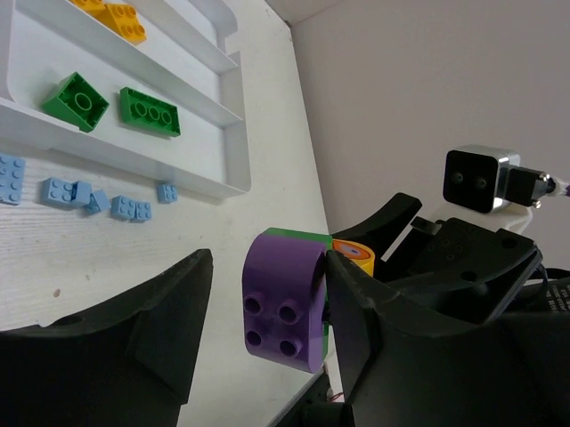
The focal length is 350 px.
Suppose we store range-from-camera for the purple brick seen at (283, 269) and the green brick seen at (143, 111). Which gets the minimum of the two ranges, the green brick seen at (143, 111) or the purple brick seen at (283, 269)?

the purple brick

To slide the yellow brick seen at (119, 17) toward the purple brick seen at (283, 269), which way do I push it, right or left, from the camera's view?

right

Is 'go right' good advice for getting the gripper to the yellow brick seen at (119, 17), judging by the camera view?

no

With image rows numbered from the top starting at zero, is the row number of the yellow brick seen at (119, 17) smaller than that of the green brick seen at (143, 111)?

yes

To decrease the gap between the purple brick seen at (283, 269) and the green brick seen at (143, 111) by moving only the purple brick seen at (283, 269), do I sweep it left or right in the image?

left

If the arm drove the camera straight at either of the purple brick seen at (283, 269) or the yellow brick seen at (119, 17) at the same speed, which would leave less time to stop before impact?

the purple brick

